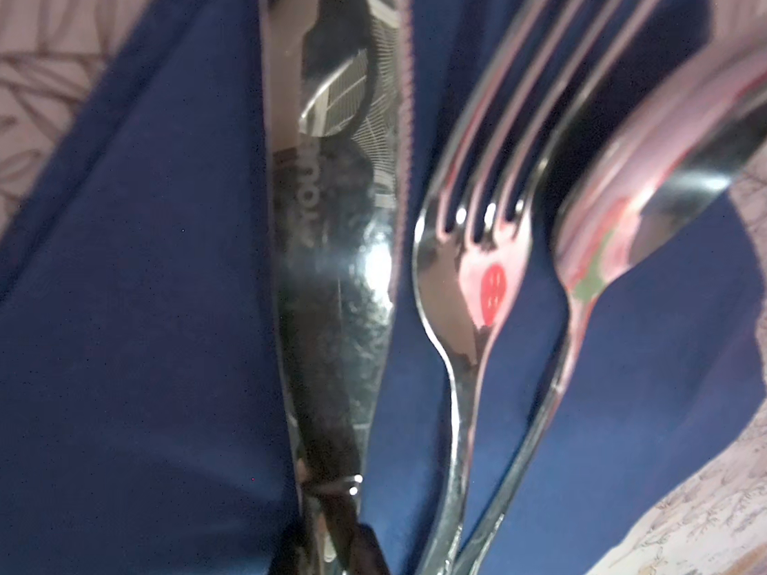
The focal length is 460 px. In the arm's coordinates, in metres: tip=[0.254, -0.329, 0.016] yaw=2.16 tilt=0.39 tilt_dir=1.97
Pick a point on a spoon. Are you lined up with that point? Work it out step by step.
Spoon: pixel (686, 140)
Going straight down, the gripper lands at: (325, 552)
Gap right in the image ≈ 0.048 m
Gap up in the image ≈ 0.076 m
Image right, in the arm's axes = (cos(yaw), sin(yaw)) = (cos(2.16), sin(2.16)) = (-0.556, 0.831)
Image up, in the arm's axes = (-sin(yaw), cos(yaw)) = (-0.831, -0.556)
Move = gap right × image right + gap up × image up = 0.048 × (-0.556, 0.831) + 0.076 × (-0.831, -0.556) = (-0.090, -0.002) m
Goal = tip + move = (0.254, -0.329) + (-0.090, -0.002) = (0.164, -0.331) m
Length of the move = √((-0.090)² + (-0.002)²) = 0.090 m
Lined up (within 0.02 m)? 0.090 ≥ 0.02, so no
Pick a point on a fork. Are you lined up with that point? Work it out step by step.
Fork: pixel (475, 227)
Going straight down, the gripper lands at: (325, 552)
Gap right in the image ≈ 0.025 m
Gap up in the image ≈ 0.063 m
Image right, in the arm's axes = (cos(yaw), sin(yaw)) = (cos(2.16), sin(2.16)) = (-0.556, 0.831)
Image up, in the arm's axes = (-sin(yaw), cos(yaw)) = (-0.831, -0.556)
Move = gap right × image right + gap up × image up = 0.025 × (-0.556, 0.831) + 0.063 × (-0.831, -0.556) = (-0.066, -0.014) m
Goal = tip + move = (0.254, -0.329) + (-0.066, -0.014) = (0.188, -0.343) m
Length of the move = √((-0.066)² + (-0.014)²) = 0.067 m
Lined up (within 0.02 m)? 0.067 ≥ 0.02, so no
